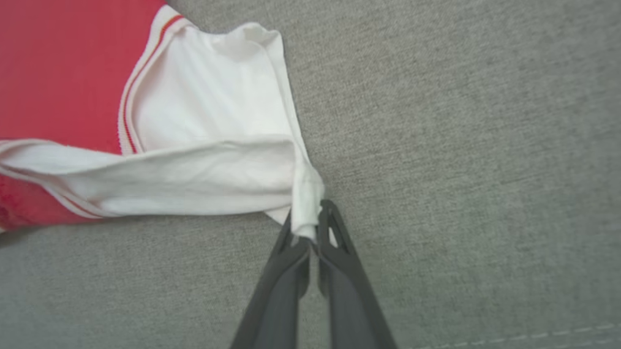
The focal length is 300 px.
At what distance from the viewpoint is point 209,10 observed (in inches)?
5.73

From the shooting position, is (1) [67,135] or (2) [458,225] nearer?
(2) [458,225]

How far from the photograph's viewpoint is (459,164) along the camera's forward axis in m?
0.101

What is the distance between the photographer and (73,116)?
0.513 feet

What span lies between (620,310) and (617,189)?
37 mm

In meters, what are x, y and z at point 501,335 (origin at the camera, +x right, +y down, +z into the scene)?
(0.063, 0.053, 0.097)

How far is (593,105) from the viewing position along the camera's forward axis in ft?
0.298

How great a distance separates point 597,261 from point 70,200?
21.2 cm

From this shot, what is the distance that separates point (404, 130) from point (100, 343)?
0.599 feet

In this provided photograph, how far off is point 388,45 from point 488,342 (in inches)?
4.33

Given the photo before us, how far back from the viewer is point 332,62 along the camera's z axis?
0.120 meters

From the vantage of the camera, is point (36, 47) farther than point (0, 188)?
Yes

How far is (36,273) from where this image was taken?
16.6 centimetres

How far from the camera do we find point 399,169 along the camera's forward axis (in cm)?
10.7

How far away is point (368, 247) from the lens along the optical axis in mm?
108

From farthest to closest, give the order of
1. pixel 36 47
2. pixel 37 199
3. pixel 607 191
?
pixel 36 47
pixel 37 199
pixel 607 191

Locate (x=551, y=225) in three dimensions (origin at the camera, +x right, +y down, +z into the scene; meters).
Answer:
(0.075, 0.016, 0.093)

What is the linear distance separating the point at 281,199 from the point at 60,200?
11.7cm

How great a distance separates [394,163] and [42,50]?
219mm

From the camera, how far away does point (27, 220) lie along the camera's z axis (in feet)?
0.526

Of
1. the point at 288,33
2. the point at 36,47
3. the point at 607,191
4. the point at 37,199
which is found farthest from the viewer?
the point at 36,47

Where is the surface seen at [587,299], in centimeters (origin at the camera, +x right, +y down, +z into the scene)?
(8.5, 3.9, 9.1)

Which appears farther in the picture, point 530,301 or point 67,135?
point 67,135
